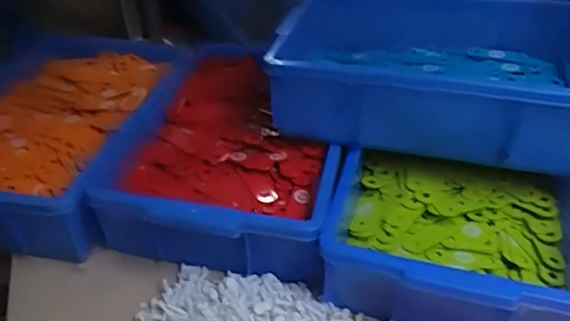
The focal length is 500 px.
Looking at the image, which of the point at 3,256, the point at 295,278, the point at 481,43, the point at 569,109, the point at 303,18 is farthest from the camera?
the point at 3,256

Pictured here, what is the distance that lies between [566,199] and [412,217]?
6.25 inches

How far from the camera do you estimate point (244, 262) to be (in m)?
0.513

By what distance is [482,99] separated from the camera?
469 mm

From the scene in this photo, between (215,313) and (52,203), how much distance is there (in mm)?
186

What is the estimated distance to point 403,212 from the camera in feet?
1.780

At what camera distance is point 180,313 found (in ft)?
1.600

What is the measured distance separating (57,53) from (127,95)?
0.199 m

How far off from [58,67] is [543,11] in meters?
0.627

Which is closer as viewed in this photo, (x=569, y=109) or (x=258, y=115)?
(x=569, y=109)

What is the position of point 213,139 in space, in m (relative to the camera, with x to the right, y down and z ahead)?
(-0.083, -0.024, 0.584)

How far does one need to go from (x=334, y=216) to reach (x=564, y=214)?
9.57 inches

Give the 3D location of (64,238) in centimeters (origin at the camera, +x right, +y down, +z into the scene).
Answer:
(-22.8, 8.1, 51.8)

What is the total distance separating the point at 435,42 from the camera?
0.654 m

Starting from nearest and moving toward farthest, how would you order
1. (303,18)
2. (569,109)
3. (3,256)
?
(569,109) → (303,18) → (3,256)

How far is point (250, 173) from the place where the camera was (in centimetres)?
55.4

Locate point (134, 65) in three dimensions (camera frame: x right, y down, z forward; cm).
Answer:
(-21.2, -13.4, 70.8)

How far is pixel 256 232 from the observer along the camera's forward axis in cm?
46.3

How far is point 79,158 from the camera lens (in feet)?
1.877

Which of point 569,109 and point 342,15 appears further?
point 342,15

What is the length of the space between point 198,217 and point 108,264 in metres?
0.143

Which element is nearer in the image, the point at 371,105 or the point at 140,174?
the point at 371,105

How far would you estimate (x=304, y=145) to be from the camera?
22.30 inches
